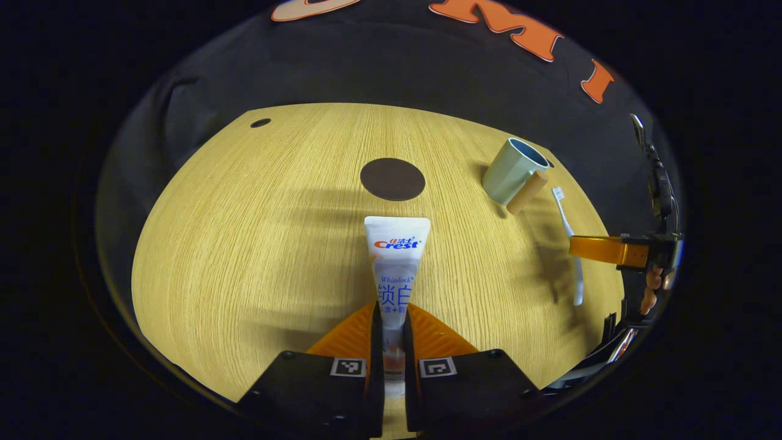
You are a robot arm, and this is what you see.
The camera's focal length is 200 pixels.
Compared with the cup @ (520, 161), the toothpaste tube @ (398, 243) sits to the left in the photo.
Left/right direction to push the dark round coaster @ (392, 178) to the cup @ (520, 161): right.
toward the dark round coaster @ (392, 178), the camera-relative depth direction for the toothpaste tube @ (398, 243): farther
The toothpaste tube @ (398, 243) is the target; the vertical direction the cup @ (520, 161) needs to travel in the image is down.
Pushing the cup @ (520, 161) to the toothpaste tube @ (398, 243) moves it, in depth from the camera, closer
